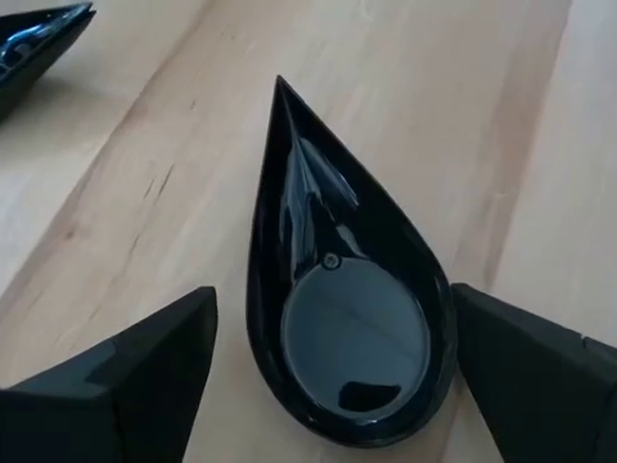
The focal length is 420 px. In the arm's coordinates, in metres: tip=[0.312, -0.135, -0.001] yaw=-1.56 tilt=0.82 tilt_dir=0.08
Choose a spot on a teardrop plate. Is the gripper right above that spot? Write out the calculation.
Teardrop plate: at (341, 290)
Going straight down, the gripper lands at: (335, 309)
Gap right in the image ≈ 0.001 m
Gap up in the image ≈ 0.005 m
Image right, in the arm's axes = (cos(yaw), sin(yaw)) = (cos(-1.56), sin(-1.56)) = (0.011, -1.000)
Image up, in the arm's axes = (-sin(yaw), cos(yaw)) = (1.000, 0.011)
Move = gap right × image right + gap up × image up = 0.001 × (0.011, -1.000) + 0.005 × (1.000, 0.011) = (0.005, -0.001) m
New position = tip + move = (0.312, -0.135) + (0.005, -0.001) = (0.317, -0.136) m
Length of the move = √(0.005² + (-0.001)²) = 0.005 m
Lined up (within 0.02 m)? 0.005 < 0.02, so yes
